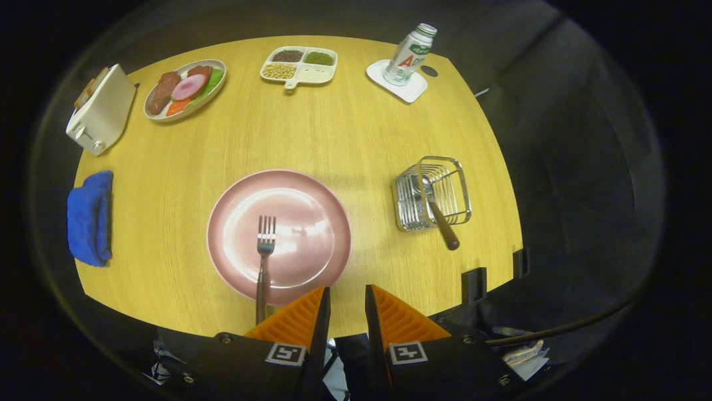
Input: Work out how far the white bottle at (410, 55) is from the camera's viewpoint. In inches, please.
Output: 12.9 inches
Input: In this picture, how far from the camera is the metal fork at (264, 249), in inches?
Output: 10.6 inches
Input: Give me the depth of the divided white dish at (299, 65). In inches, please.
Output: 14.0 inches
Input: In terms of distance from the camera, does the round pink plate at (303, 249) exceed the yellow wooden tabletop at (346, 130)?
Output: no
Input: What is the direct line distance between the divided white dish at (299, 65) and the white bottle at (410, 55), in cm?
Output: 23.4 centimeters
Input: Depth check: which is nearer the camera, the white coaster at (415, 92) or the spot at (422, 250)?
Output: the spot at (422, 250)
